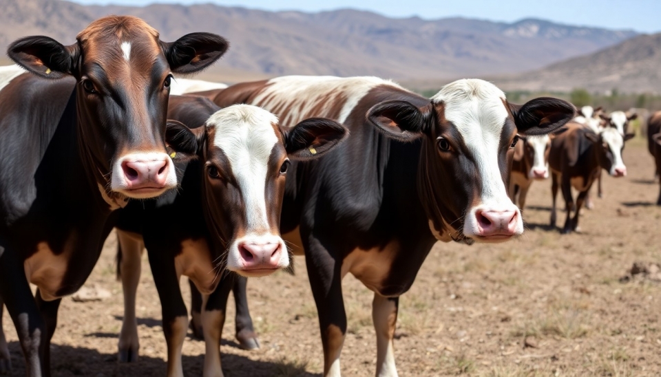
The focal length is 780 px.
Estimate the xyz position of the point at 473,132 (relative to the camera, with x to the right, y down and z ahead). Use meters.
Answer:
(0.83, -0.33, 4.54)

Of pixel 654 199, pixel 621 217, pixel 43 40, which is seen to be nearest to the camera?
pixel 43 40

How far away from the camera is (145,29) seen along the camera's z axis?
4500 millimetres

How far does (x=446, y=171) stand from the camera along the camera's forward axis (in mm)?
4664

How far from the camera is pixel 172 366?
5234mm

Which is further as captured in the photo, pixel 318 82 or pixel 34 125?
pixel 318 82

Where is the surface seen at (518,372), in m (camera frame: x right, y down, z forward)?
(1.41, 1.39, 5.88)

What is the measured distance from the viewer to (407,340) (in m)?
7.12

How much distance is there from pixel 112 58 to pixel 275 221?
49.7 inches

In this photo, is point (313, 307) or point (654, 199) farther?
point (654, 199)

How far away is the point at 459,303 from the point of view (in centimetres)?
861

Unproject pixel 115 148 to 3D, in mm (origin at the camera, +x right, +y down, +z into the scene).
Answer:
(-1143, -214, 4148)

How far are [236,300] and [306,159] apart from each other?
2.65 m

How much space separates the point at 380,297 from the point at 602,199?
14923 mm

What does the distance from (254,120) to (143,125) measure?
2.41 ft

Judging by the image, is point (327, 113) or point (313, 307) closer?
point (327, 113)

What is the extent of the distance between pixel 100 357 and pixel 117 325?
1069 mm

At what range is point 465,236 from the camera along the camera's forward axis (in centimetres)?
448

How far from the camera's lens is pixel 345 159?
5152 millimetres

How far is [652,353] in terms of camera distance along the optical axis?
6.40 metres

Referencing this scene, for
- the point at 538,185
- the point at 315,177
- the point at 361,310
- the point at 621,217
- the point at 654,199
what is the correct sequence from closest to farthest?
the point at 315,177, the point at 361,310, the point at 621,217, the point at 654,199, the point at 538,185

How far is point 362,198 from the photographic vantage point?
5.04m

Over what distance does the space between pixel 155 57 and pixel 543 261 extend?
8.03 meters
